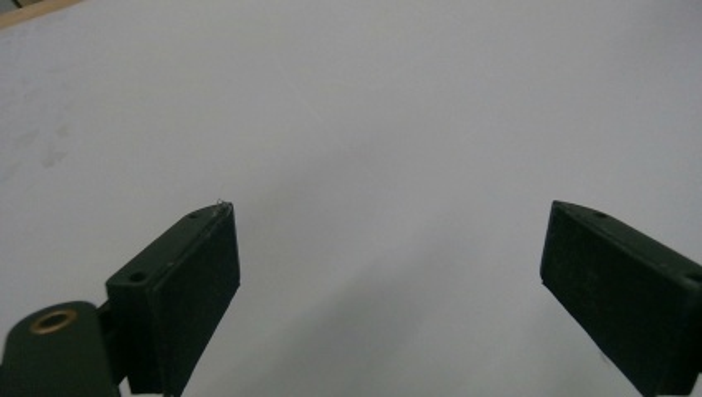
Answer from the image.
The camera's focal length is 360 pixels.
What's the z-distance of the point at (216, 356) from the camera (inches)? 5.3 in.
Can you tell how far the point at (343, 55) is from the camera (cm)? 23.6 cm.
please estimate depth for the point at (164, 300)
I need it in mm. 65 mm.
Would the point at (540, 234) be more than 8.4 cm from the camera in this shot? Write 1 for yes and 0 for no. 1
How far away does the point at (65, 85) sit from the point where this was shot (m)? 0.238 m.
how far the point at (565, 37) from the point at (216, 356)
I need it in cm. 26.8 cm.
